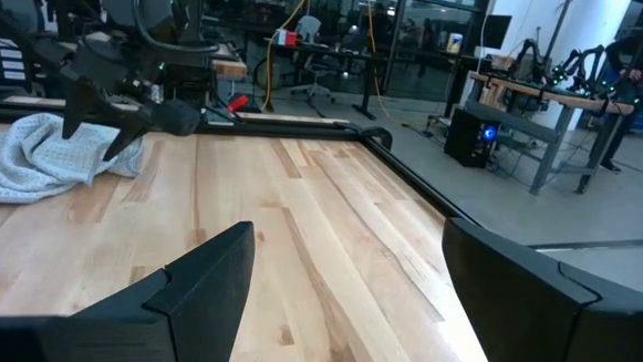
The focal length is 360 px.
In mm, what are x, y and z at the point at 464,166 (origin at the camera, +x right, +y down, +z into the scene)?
(1420, -144, 3576)

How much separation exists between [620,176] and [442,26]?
2673 millimetres

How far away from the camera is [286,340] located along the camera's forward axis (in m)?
0.287

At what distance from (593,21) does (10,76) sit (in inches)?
184.00

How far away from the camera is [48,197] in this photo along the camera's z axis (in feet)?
1.383

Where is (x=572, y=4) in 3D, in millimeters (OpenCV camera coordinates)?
(2595, -1815, 3669)

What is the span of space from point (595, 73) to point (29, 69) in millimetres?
4029

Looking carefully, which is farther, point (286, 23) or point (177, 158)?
point (286, 23)

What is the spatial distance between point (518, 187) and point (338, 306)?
3.413m

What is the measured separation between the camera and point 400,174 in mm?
662

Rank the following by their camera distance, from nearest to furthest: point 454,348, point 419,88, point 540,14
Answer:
point 454,348, point 540,14, point 419,88

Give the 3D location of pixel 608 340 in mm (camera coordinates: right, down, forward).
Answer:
(44, 24, 54)

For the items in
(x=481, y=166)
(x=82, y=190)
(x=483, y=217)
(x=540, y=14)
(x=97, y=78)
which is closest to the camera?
(x=97, y=78)

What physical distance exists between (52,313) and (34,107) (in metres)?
0.542

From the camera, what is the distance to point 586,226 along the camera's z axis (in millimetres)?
2675

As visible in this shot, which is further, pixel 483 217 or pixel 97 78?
pixel 483 217

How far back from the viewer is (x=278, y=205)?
1.614ft

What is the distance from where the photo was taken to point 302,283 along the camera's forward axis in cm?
35.3

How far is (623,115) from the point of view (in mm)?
3092

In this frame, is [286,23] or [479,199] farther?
[286,23]

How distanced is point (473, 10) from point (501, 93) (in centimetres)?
142.3

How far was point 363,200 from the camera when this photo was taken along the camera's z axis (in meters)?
0.542

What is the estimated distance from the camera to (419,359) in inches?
11.39
